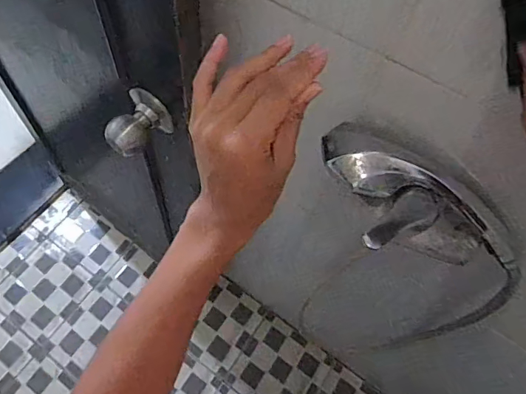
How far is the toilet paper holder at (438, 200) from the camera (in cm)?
48.9
